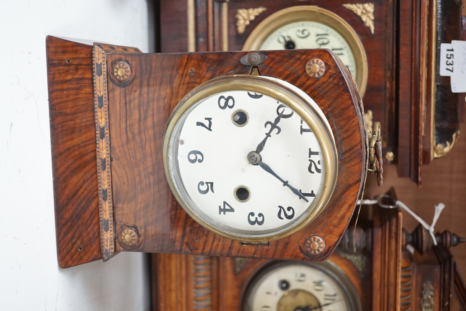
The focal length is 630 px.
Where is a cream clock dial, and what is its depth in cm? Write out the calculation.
Position in the image: (250, 156)
Opposite edges: (172, 117), (329, 197)
Apparent size = √((329 - 172)² + (197 - 117)²) = 176 px
Actual size ≈ 15.9 cm
Depth = focal length · actual size / apparent size = 630 · 15.9 / 176 = 56.9 cm
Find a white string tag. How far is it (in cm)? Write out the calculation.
Position in the image: (414, 215)
Opposite edges: (358, 200), (435, 222)
Apparent size = √((435 - 358)² + (222 - 200)²) = 80 px
Actual size ≈ 10.4 cm
Depth = focal length · actual size / apparent size = 630 · 10.4 / 80 = 81.9 cm
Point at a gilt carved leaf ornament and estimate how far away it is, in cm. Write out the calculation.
Position in the image: (363, 13)
Opposite edges: (348, 3), (374, 27)
Apparent size = √((374 - 348)² + (27 - 3)²) = 35 px
Actual size ≈ 4.4 cm
Depth = focal length · actual size / apparent size = 630 · 4.4 / 35 = 79.2 cm
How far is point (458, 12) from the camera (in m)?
0.773
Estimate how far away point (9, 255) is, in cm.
55.8
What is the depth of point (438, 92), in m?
0.780
